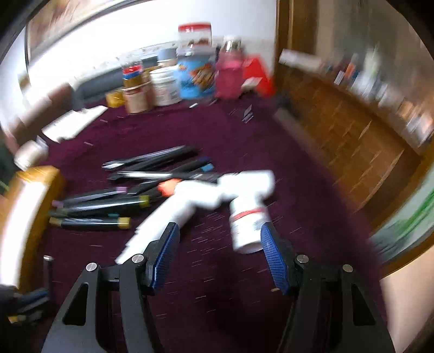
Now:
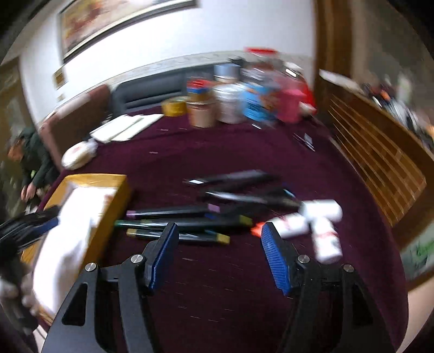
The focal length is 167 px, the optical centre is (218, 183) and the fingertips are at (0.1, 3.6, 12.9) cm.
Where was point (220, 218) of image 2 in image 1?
[122, 199]
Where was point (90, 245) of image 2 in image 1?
[28, 238]
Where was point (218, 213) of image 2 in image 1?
[124, 194]
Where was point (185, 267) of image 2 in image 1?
[93, 253]
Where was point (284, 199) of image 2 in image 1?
[197, 173]
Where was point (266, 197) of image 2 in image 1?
[176, 173]
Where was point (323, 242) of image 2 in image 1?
[243, 220]
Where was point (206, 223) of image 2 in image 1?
[108, 206]
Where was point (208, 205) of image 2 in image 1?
[117, 188]
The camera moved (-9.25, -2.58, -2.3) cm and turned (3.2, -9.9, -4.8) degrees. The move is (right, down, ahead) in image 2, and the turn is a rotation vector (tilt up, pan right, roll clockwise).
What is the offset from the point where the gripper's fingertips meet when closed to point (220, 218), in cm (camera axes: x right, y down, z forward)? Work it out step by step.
Same point in image 1: (122, 199)
Lens distortion: too large to triangulate
Depth by eye ≈ 23.0 cm
Right of the camera = (x - centre x) * depth / focal length = (220 - 218) * 23.0 / 167 = 0.3 cm
Down from the camera = (y - centre y) * depth / focal length = (218 - 183) * 23.0 / 167 = 4.8 cm
From the fingertips = (right, down, depth) - fingertips = (0.3, 4.8, 23.0) - (0.1, 3.6, 12.9) = (0.2, 1.2, 10.1) cm
Between the fingers? no
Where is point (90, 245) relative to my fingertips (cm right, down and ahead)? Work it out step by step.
Same point in image 1: (28, 238)
Lens distortion: too large to triangulate
Depth by eye ≈ 17.9 cm
Right of the camera ≈ -18.6 cm
Down from the camera ≈ 9.0 cm
From the fingertips = (right, down, depth) - fingertips = (-18.6, 9.0, 17.9) - (0.1, 3.6, 12.9) = (-18.7, 5.4, 5.0) cm
Between the fingers? no
